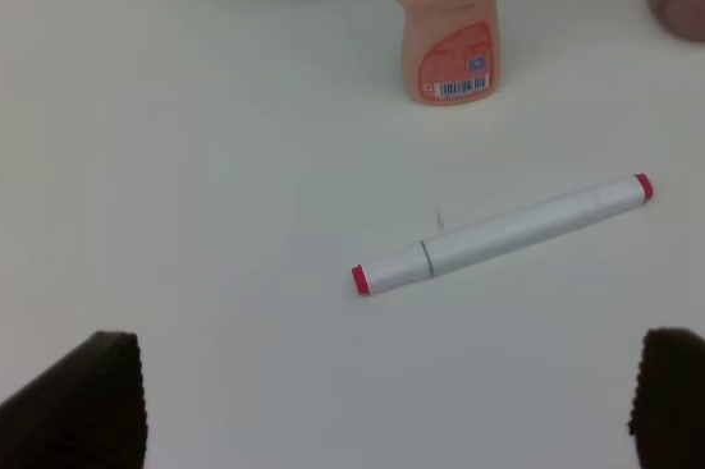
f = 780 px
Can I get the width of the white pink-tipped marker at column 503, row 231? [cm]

~1.8 centimeters

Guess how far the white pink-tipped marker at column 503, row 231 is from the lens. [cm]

~38.5 centimeters

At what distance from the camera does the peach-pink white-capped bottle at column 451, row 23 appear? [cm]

~39.6 centimeters

